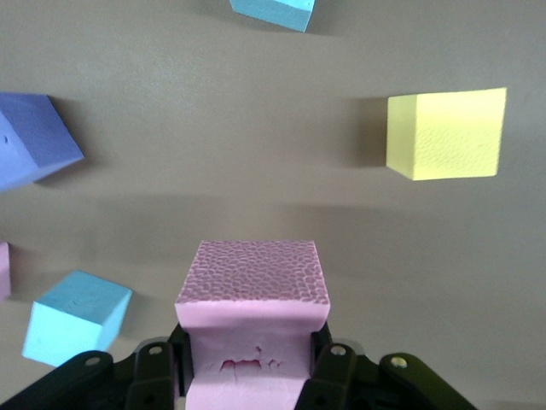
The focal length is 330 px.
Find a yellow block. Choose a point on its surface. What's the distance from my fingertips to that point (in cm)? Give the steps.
Where the fingertips would meet: at (254, 333), depth: about 16.4 cm
Yellow block: at (442, 134), depth: about 23.0 cm
Forward = object depth - fingertip depth = 23.0 - 16.4 = 6.6 cm
Right of the fingertips: about 12.7 cm
Down from the fingertips: about -11.4 cm
Straight-line distance = sqrt(forward^2 + right^2 + down^2) = sqrt(6.6^2 + 12.7^2 + (-11.4)^2) = 18.3 cm
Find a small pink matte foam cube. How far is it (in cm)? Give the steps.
Position in the image: (251, 305)
Opposite edges: (181, 325), (322, 325)
Span in the image = 322 - 181 = 141 px
Physical span: about 5.9 cm
Distance from the camera = focal length * physical span / span in the image = 330 * 5.9 / 141 = 13.8 cm
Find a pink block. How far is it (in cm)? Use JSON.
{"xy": [4, 248], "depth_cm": 32.3}
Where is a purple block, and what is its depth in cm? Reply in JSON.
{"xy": [38, 147], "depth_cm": 25.1}
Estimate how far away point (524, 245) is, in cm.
32.1
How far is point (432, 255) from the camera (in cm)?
32.5
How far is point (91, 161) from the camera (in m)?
0.30
